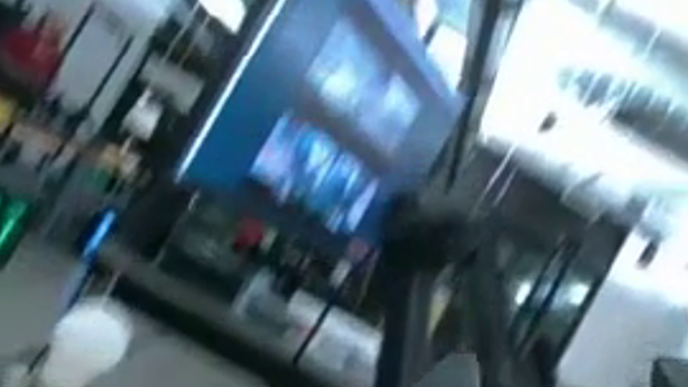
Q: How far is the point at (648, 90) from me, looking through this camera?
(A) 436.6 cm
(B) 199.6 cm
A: (A) 436.6 cm
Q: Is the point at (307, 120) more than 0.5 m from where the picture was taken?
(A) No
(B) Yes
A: (B) Yes
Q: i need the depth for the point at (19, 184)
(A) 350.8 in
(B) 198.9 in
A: (B) 198.9 in
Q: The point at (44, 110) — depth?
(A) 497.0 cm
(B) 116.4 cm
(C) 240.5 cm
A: (A) 497.0 cm
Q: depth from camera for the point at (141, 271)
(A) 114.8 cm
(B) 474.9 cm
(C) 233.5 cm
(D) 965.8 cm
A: (A) 114.8 cm
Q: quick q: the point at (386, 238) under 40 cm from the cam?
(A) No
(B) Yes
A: (A) No
